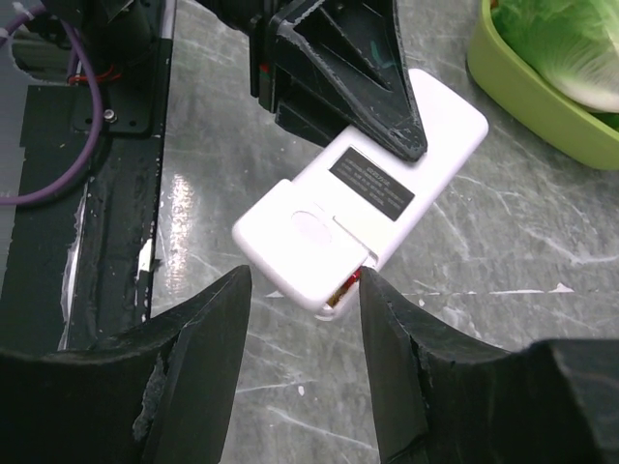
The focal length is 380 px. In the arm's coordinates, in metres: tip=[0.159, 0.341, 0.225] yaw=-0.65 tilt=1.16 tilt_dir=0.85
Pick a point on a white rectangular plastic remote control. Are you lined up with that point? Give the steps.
White rectangular plastic remote control: at (327, 222)
Going straight down, the gripper lands at: (302, 277)
Error right in the image ≈ 0.010 m
Error up in the image ≈ 0.023 m
Image right, in the arm's axes = (cos(yaw), sin(yaw)) = (cos(-0.65), sin(-0.65)) = (0.796, -0.605)
Image up, in the arm's axes = (-sin(yaw), cos(yaw)) = (0.605, 0.796)
Move = error right × image right + error up × image up = 0.010 × (0.796, -0.605) + 0.023 × (0.605, 0.796) = (0.022, 0.012) m
New position = tip + move = (0.159, 0.341) + (0.022, 0.012) = (0.181, 0.353) m
Length of the move = √(0.022² + 0.012²) = 0.025 m
Lined up (within 0.02 m)? 0.025 ≥ 0.02, so no
